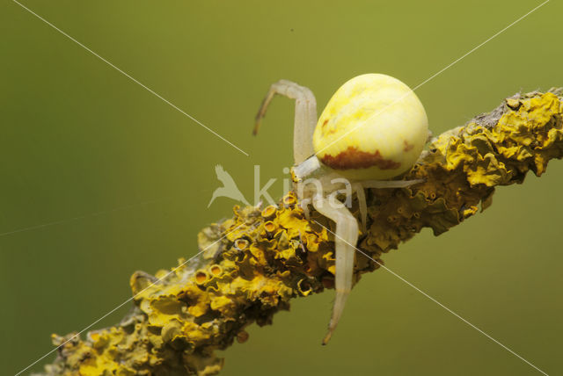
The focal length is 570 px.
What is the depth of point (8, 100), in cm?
4.7
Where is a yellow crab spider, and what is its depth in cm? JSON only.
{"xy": [352, 155], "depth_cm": 3.5}
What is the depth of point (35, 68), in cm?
4.8
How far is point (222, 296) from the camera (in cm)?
4.0
